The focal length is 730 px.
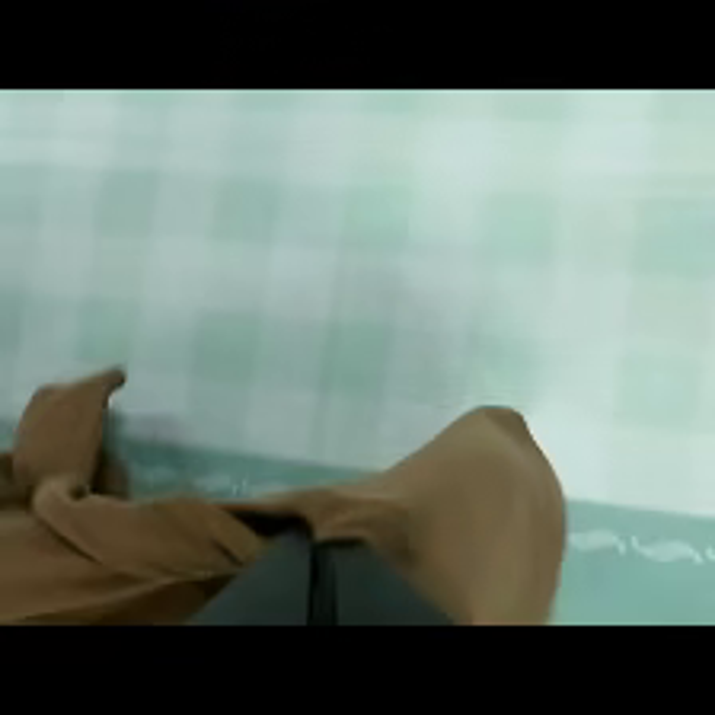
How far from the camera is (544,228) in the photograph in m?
0.402

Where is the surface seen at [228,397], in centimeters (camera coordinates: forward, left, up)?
(43.8, 4.9, 0.0)

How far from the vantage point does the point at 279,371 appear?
0.432 meters

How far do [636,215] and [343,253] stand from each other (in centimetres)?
16.0

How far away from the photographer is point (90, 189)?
0.471m

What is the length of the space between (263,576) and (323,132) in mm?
346

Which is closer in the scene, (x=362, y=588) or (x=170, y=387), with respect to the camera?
(x=362, y=588)

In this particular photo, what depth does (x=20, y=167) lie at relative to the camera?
0.485 m

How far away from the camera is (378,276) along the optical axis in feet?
1.387

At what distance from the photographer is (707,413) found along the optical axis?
37.6cm

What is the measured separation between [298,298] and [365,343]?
0.161 feet

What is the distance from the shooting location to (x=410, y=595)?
14.4 cm

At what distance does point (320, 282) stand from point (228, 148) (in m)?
0.104

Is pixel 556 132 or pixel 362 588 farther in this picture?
pixel 556 132

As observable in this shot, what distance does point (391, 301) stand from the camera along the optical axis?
42.0 centimetres

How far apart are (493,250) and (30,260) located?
0.960 ft

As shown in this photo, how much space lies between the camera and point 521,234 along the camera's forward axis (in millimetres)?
405

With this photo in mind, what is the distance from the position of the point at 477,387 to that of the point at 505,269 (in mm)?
68

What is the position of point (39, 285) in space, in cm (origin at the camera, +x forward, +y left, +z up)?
(47.3, 17.5, 7.2)

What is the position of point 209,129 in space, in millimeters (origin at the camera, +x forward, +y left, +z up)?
(454, 63, 166)
